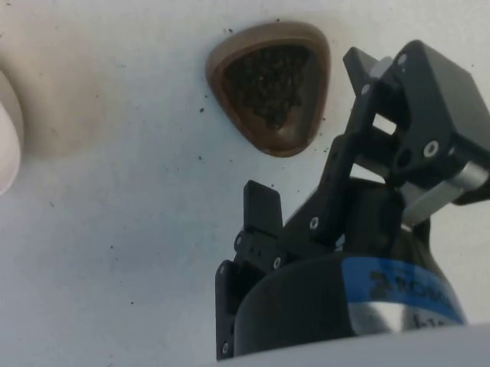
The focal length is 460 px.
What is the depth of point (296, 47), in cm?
28.5
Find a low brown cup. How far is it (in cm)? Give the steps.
Location: (285, 141)
Endpoints: (267, 24), (267, 154)
Size in the image = 154 − 24 = 130 px
Actual size ≈ 8.6 cm
Depth = focal length × actual size ÷ size in the image = 460 × 8.6 ÷ 130 = 30.4 cm
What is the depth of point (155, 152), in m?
0.344
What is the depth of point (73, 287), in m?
0.441
